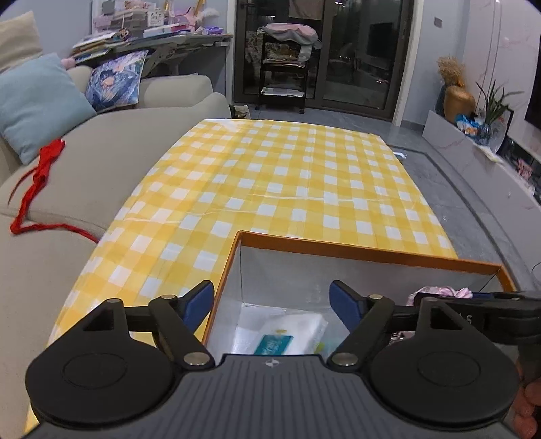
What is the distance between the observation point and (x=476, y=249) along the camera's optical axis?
96.6 centimetres

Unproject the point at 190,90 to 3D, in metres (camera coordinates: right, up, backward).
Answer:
(-0.358, 0.602, -0.967)

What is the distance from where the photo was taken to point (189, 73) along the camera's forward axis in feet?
6.597

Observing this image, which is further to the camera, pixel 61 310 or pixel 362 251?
pixel 61 310

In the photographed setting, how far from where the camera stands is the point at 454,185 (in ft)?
4.655

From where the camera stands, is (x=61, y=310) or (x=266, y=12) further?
(x=266, y=12)

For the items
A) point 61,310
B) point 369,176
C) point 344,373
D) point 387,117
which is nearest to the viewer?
point 344,373

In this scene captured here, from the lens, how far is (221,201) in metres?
0.430

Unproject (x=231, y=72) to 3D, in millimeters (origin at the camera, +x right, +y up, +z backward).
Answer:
(-376, 1453, -2053)

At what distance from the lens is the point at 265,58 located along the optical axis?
191.6 cm

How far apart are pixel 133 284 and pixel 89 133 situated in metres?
0.698

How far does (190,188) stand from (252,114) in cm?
185.3

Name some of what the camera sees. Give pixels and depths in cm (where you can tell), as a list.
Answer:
- orange-rimmed box [355,252]: 20.9 cm
- red cloth [41,169]
- blue cushion [37,101]
- yellow checked tablecloth [271,176]: 50.1 cm
- teal label [274,345]: 20.5 cm
- beige sofa [101,162]: 52.4 cm

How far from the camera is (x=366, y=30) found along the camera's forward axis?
1.792 meters

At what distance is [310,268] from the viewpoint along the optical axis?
229 mm

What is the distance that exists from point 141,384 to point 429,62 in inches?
112.40

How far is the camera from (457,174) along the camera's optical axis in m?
1.563

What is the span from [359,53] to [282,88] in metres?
0.881
